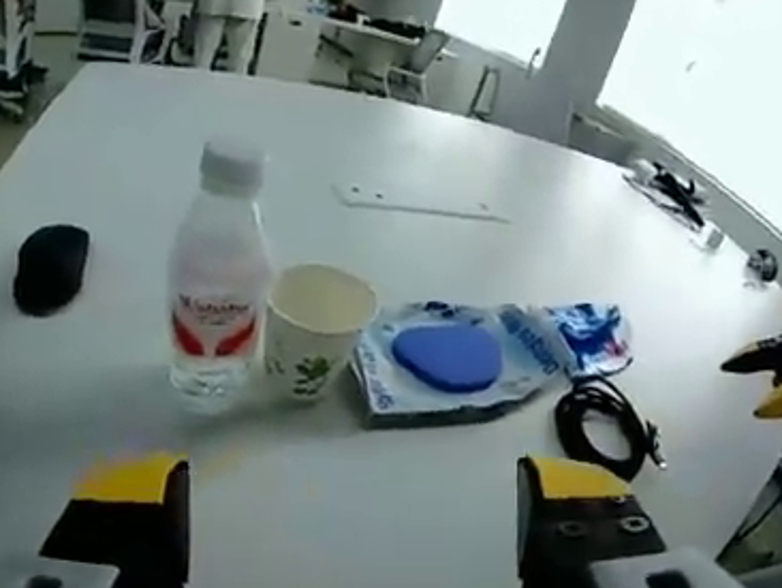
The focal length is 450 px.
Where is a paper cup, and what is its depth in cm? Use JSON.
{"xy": [321, 306], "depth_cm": 30.7}
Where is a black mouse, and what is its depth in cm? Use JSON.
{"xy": [54, 253], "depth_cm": 30.1}
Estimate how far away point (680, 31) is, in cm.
199.8
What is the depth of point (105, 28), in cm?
204.1
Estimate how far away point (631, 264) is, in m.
0.73
